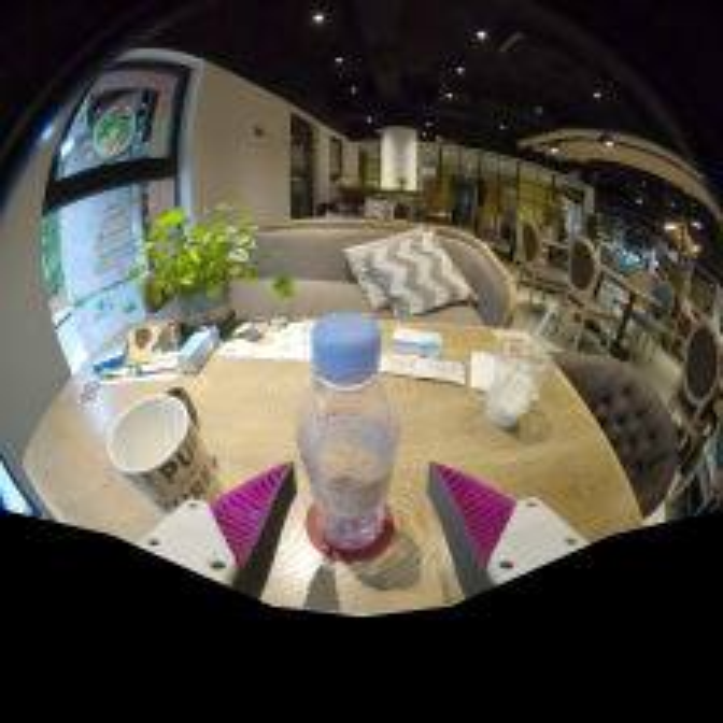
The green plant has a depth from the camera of 45.4 centimetres.
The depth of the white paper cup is 20.9 centimetres.
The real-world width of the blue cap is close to 2.8 centimetres.
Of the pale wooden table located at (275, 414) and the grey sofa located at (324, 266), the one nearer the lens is the pale wooden table.
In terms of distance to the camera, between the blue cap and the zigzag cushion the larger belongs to the zigzag cushion.
